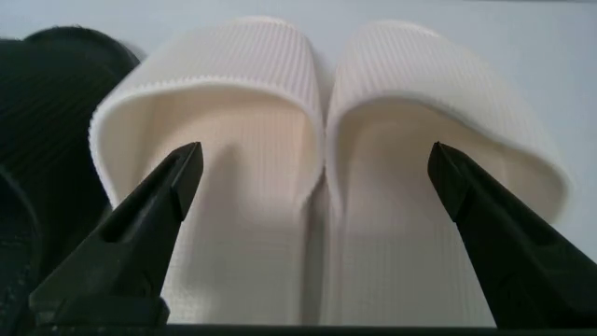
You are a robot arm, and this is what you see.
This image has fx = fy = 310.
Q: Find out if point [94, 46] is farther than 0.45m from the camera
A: no
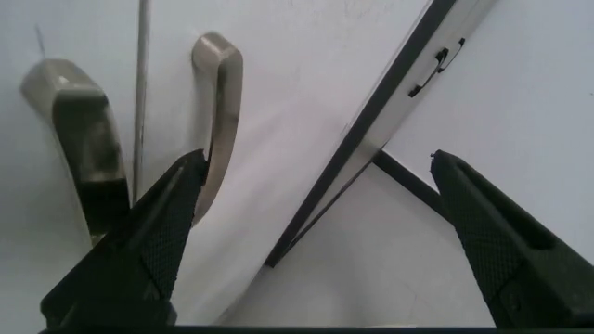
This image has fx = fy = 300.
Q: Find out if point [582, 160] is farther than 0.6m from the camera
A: yes
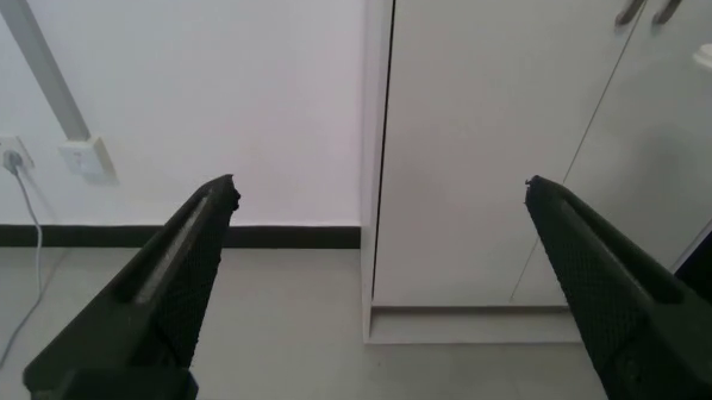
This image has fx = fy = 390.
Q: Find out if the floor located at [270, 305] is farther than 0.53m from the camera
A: yes
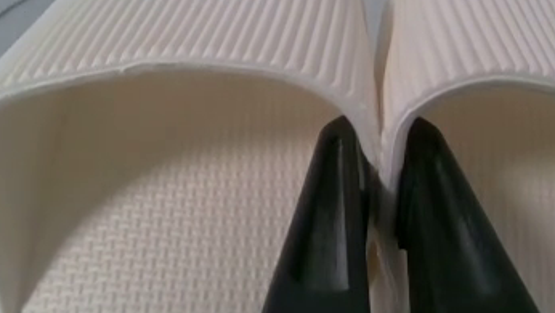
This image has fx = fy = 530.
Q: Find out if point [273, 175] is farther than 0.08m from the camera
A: yes
